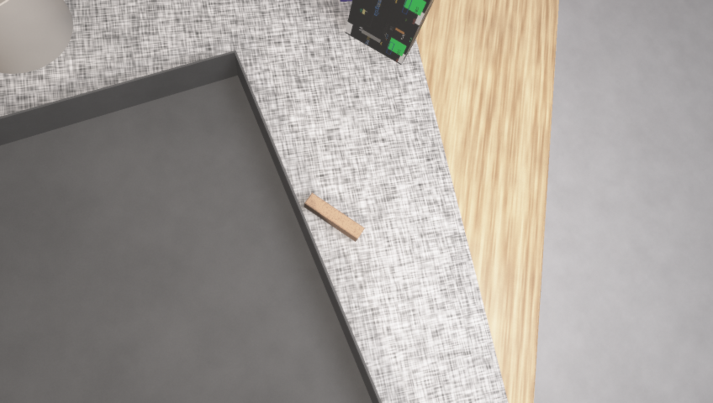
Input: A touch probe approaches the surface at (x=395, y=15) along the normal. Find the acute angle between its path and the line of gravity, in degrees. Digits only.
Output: 90
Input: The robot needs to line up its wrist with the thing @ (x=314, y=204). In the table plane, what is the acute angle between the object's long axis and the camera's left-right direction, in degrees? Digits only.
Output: 33
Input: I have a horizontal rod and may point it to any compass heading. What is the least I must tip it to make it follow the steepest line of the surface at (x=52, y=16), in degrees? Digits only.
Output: 90
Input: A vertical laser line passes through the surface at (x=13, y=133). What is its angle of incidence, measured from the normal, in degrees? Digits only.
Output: 90
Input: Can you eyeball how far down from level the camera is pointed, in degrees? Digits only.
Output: 72
